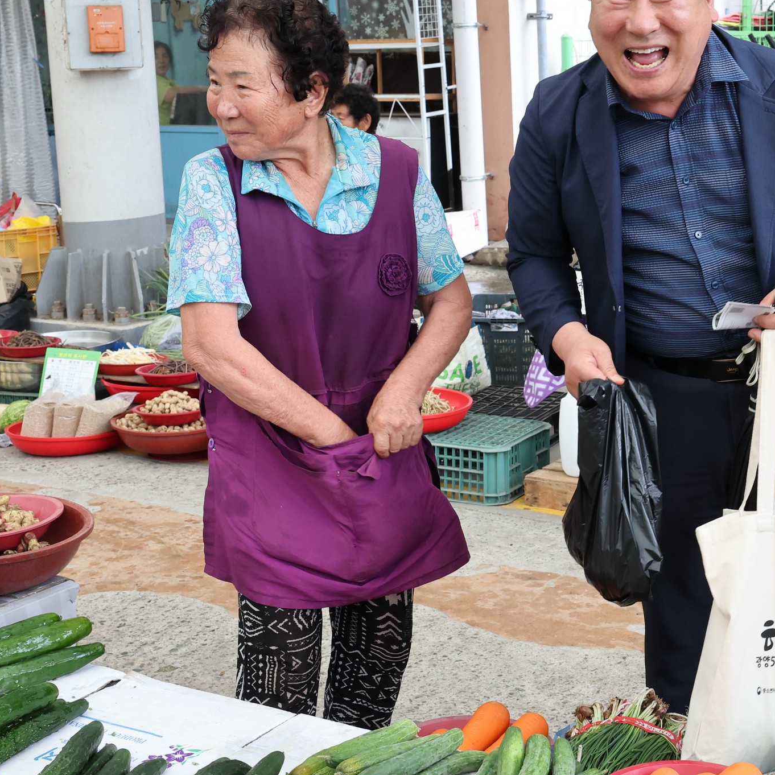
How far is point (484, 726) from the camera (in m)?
2.725
